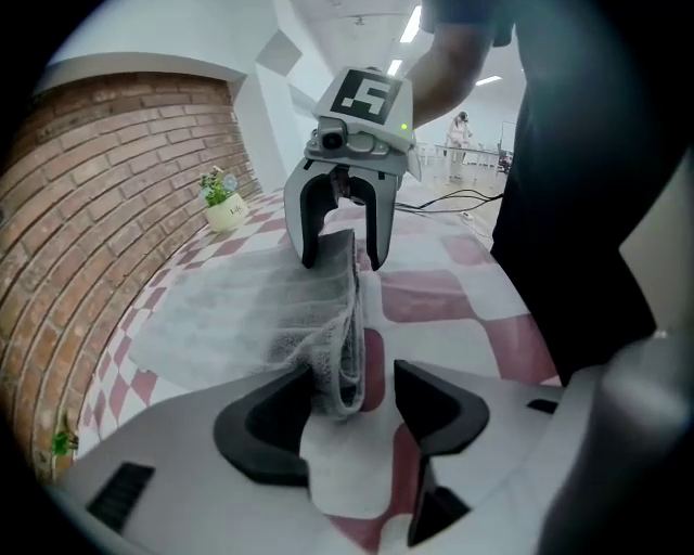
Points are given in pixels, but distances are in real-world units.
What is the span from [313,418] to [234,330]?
0.106 meters

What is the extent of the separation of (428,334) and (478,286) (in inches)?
3.29

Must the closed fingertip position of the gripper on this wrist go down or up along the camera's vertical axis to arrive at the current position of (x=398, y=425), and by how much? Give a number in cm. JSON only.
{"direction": "down", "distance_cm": 4.1}

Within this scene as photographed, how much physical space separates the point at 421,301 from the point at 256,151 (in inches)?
44.30

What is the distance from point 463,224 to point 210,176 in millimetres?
624

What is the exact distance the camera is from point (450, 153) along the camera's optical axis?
8.835 ft

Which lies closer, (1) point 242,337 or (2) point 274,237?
(1) point 242,337

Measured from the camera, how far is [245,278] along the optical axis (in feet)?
0.557

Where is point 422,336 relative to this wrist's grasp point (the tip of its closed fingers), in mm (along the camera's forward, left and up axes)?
(15, -51, 7)

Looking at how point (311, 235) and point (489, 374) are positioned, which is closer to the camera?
point (489, 374)

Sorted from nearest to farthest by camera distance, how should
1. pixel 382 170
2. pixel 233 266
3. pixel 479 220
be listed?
pixel 382 170, pixel 233 266, pixel 479 220

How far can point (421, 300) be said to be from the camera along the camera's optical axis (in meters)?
0.149

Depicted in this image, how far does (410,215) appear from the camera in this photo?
0.275 m

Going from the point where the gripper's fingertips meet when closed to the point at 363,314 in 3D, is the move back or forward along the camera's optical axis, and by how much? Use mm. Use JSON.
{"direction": "forward", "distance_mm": 37}

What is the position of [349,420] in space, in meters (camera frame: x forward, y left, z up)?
(0.091, 0.001, -0.094)

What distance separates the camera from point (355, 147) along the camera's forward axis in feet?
0.424

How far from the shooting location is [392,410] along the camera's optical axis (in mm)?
91

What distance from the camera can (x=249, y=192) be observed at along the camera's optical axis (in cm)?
78.1

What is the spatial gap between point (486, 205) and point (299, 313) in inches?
119.17

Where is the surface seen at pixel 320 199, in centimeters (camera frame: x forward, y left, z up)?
(17.2, 3.4, 9.1)

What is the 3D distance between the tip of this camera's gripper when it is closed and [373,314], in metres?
0.045

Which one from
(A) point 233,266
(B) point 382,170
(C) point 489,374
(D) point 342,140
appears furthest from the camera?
(A) point 233,266

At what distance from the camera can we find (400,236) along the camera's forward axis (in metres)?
0.228

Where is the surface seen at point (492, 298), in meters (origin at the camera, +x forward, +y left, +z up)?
(0.135, -0.143, -0.018)

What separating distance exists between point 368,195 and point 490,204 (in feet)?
9.944

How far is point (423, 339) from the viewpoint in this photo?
4.83 inches
